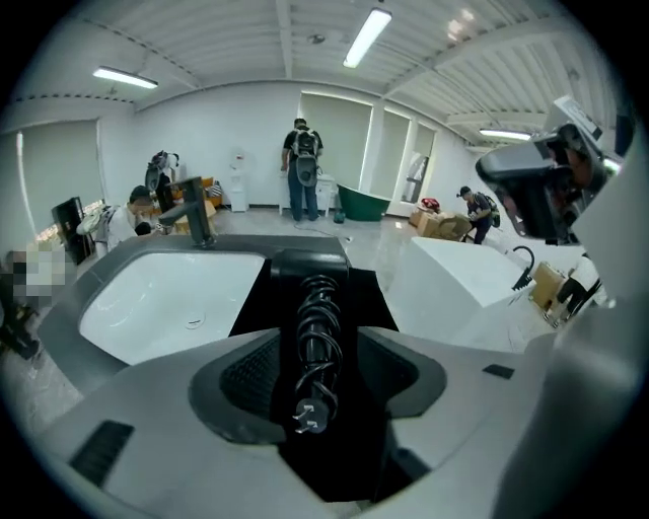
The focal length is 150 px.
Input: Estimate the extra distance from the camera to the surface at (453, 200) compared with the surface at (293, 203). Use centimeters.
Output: 132
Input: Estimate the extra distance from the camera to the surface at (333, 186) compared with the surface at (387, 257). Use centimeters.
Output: 94
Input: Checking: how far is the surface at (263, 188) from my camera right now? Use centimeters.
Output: 309
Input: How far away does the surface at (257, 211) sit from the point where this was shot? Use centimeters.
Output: 313
